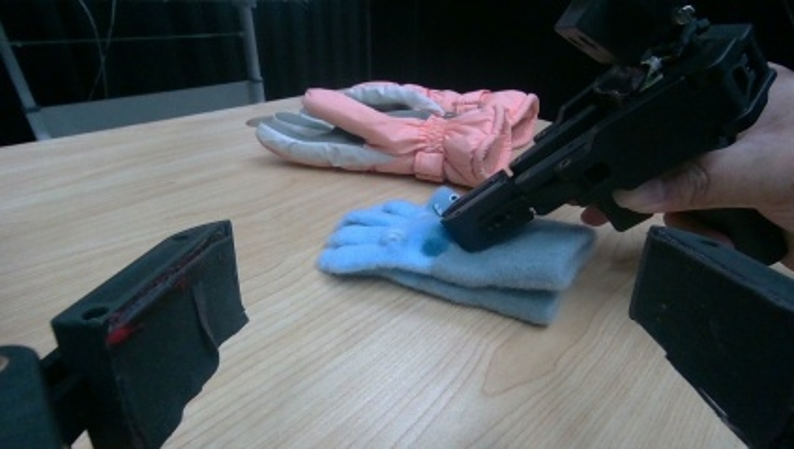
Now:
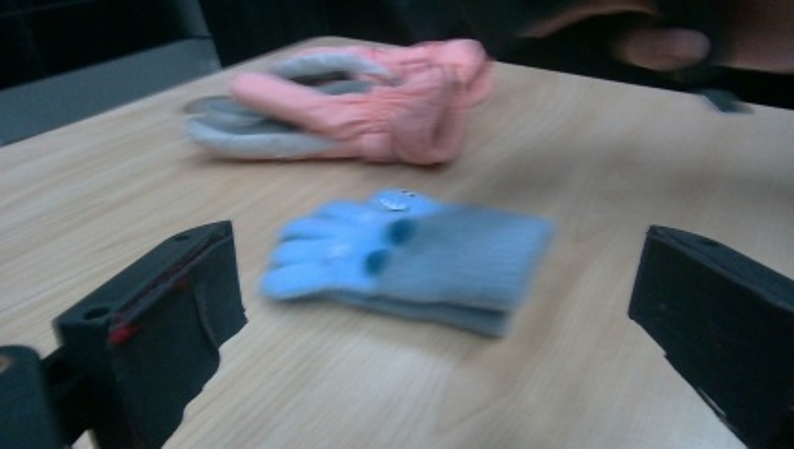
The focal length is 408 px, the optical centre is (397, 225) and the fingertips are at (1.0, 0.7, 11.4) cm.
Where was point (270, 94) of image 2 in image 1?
[339, 106]
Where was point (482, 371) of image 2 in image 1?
[526, 352]
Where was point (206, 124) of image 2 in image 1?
[274, 129]
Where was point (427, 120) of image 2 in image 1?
[480, 144]
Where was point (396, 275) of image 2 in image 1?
[448, 259]
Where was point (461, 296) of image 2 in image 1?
[511, 280]
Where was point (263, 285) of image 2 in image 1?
[319, 261]
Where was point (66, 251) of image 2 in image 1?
[137, 216]
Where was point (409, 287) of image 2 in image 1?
[461, 270]
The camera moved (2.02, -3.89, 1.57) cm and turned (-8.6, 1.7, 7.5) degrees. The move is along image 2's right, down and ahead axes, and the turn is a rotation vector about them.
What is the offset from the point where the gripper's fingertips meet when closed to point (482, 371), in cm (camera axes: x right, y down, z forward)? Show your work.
Match in image 1: (526, 352)
Lens distortion: small
Without the rotation = (526, 352) rotated by (8.6, -1.7, -7.5) degrees = (520, 271)
Disparity in y = 271 - 371 = -100 px
Pixels from centre = 271 - 225 = 46 px
Depth = (focal length × move down - pixels from centre × move ahead) / disparity = (408 × (-3.89) - 46 × 1.57) / (-100) = (-1587.12 - 72.22) / (-100) = -1659.34 / (-100) = 16.6 cm
Right of the camera = (x - centre x) × depth / focal length = (482 - 397) × 16.6 / 408 = 3.5 cm
Down from the camera = (y - centre y) × depth / focal length = (371 - 225) × 16.6 / 408 = 5.9 cm
From the fingertips = (right, down, depth) - fingertips = (3.5, 5.9, 16.6) - (1.0, 0.7, 11.4) = (2.5, 5.2, 5.2) cm
Between the fingers? no
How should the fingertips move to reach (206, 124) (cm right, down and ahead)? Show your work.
Match in image 1: (274, 129)
Lens distortion: small
Without the rotation = (274, 129) rotated by (8.6, -1.7, -7.5) degrees = (238, 79)
Disparity in y = 79 - 124 = -45 px
Pixels from centre = 79 - 225 = -146 px
Depth = (focal length × move down - pixels from centre × move ahead) / disparity = (408 × (-3.89) - (-146) × 1.57) / (-45) = (-1587.12 - (-229.22)) / (-45) = -1357.9 / (-45) = 30.2 cm
Right of the camera = (x - centre x) × depth / focal length = (206 - 397) × 30.2 / 408 = -14.1 cm
Down from the camera = (y - centre y) × depth / focal length = (124 - 225) × 30.2 / 408 = -7.5 cm
From the fingertips = (right, down, depth) - fingertips = (-14.1, -7.5, 30.2) - (1.0, 0.7, 11.4) = (-15.1, -8.2, 18.8) cm
Between the fingers? no
